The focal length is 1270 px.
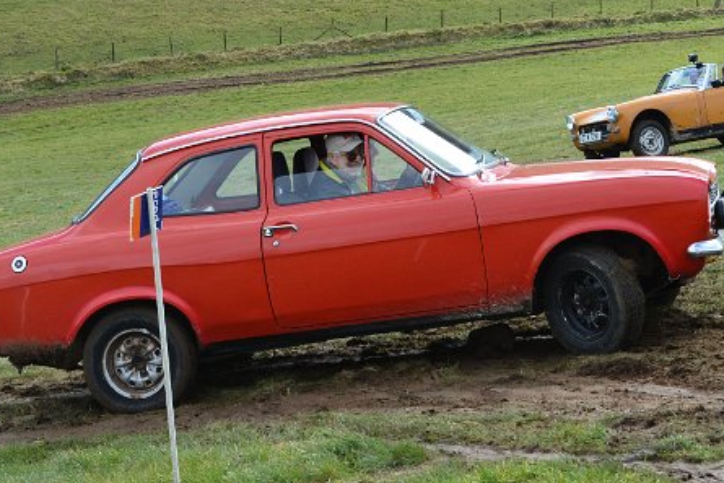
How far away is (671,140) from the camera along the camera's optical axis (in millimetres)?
19849

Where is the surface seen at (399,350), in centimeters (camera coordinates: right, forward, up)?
(31, 1044, -88)

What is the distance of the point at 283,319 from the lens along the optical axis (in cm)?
942

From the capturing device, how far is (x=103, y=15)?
178 feet

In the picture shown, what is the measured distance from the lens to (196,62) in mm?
48676

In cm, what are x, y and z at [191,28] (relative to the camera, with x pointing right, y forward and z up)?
(-716, 5311, 894)

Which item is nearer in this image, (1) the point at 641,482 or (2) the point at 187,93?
(1) the point at 641,482

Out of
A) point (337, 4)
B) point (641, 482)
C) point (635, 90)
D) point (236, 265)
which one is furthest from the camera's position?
point (337, 4)

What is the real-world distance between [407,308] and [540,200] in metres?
1.24

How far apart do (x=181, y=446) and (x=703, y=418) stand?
3.31 metres

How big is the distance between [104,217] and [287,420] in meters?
2.24

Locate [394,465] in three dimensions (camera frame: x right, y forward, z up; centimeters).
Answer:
(19, 722, -125)

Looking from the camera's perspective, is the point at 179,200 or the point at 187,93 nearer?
the point at 179,200

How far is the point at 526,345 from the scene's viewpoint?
9833 millimetres

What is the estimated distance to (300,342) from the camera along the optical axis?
31.4 feet

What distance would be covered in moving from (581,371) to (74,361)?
385 cm

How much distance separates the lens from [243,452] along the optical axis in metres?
7.76

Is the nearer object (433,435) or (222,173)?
(433,435)

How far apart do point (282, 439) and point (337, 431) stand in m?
0.37

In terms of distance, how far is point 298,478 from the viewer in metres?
7.15

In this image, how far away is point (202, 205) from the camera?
9582 mm

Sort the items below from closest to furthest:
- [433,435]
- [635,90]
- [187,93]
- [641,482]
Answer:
[641,482], [433,435], [635,90], [187,93]

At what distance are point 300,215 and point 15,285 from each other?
2222 mm
